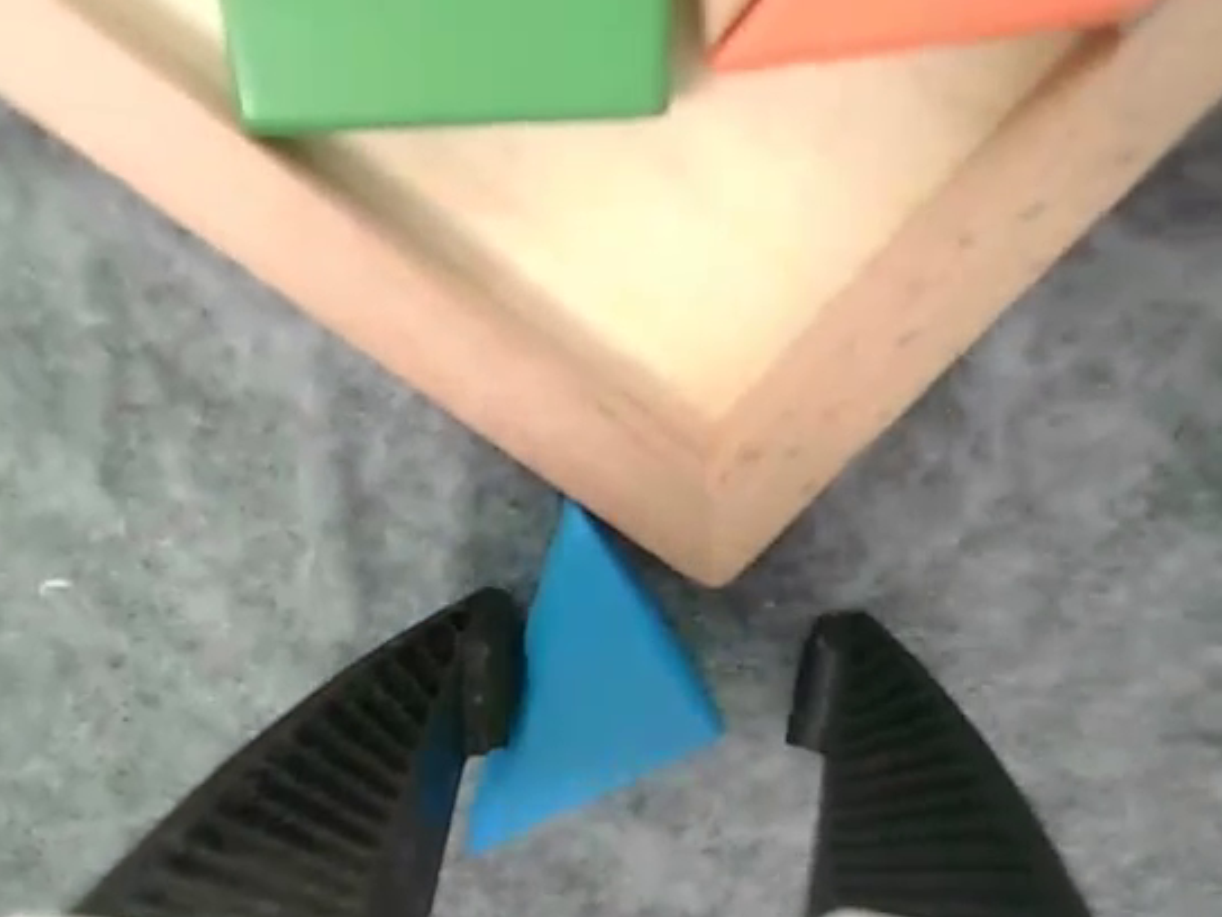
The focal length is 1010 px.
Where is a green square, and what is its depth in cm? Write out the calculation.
Pixel: (441, 16)
Opposite edges: (228, 29), (668, 29)
Apparent size = 668 - 228 = 440 px
True size ≈ 3.4 cm
Depth = focal length · true size / apparent size = 1010 · 3.4 / 440 = 7.8 cm
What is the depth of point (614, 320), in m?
0.098
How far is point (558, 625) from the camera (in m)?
0.107
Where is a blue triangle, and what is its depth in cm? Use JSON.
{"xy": [598, 700], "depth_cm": 11.0}
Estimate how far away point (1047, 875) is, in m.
0.083
